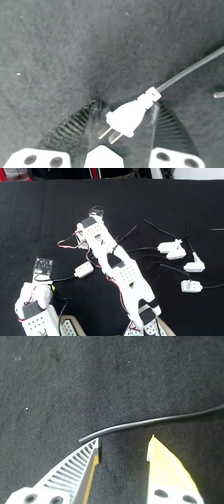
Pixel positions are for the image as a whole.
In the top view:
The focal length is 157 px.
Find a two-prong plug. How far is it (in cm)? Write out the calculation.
Position in the image: (126, 117)
Edges: (122, 104), (136, 128)
Apparent size = √((136 − 122)² + (128 − 104)²) = 28 px
Real size ≈ 2.2 cm
Depth = focal length × real size / apparent size = 157 × 2.2 / 28 = 12.3 cm
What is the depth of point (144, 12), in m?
0.095
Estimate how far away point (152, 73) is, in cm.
11.4
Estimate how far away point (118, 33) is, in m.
0.101
